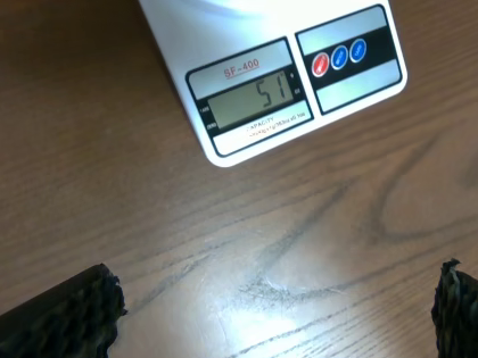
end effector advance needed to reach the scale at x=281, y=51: 6.5 inches
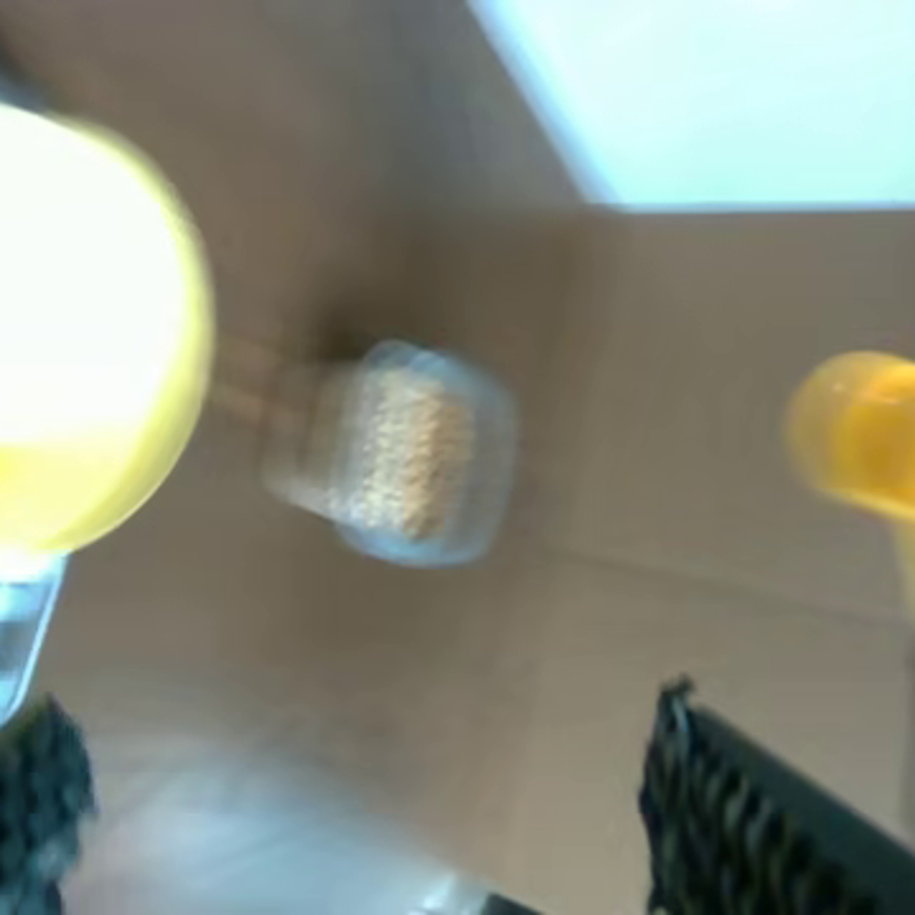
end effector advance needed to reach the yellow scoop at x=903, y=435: 9.1 inches
